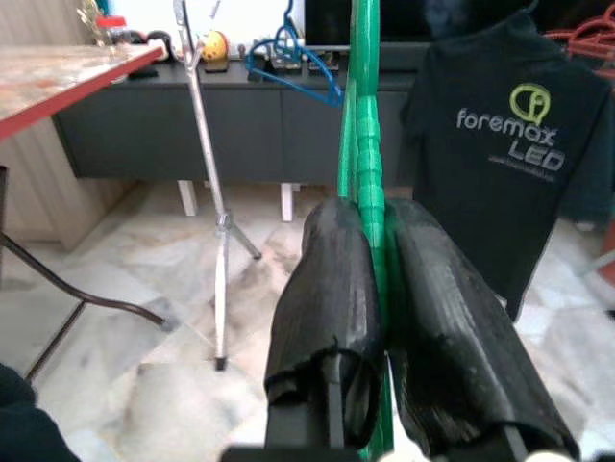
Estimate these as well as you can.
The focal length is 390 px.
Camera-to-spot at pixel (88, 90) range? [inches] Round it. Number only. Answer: 25
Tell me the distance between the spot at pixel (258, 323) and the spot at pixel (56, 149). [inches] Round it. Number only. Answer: 35
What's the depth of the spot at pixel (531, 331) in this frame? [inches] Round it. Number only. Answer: 42
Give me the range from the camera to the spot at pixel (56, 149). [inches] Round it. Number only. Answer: 50
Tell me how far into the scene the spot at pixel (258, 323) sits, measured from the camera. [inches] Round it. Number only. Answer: 44
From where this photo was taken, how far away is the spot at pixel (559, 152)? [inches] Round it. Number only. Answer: 27
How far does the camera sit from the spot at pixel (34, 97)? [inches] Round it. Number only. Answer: 22
